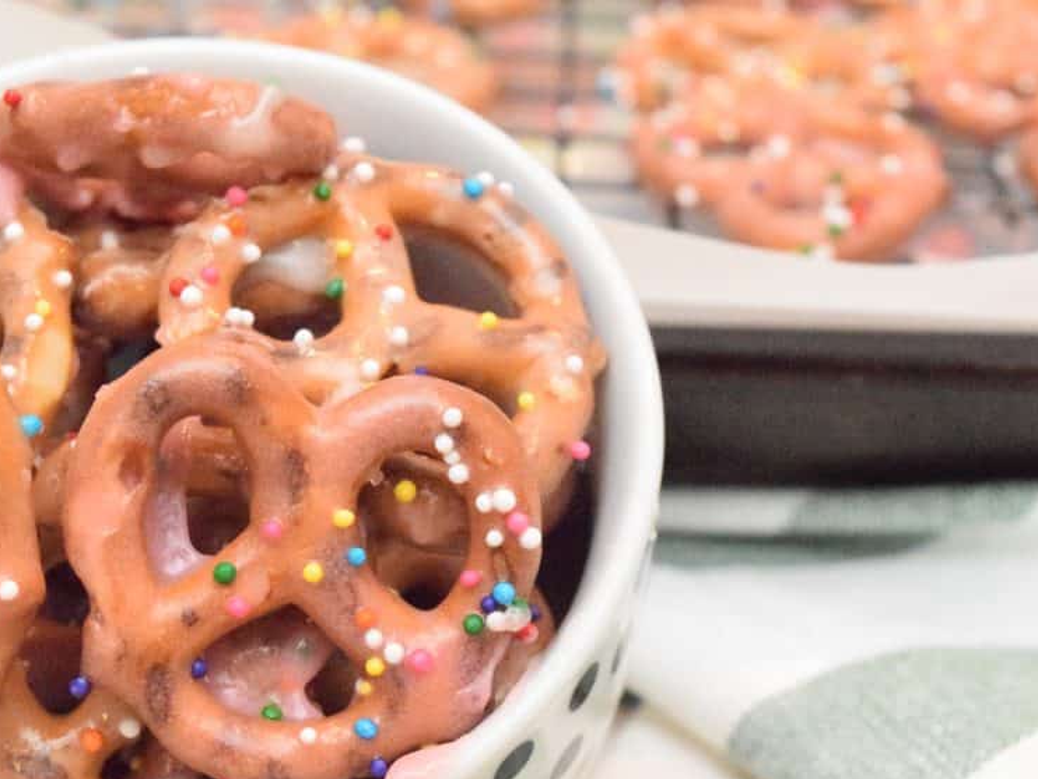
**Tell me how wide the glazed pretzel seen at (284, 560) is.
A. 3.4 inches B. 6.4 inches C. 1.9 inches D. 1.0 inches**
C.

**Range to the glazed pretzel seen at (284, 560)?
A. 9.2 inches B. 21.5 inches C. 14.1 inches D. 6.1 inches**
A.

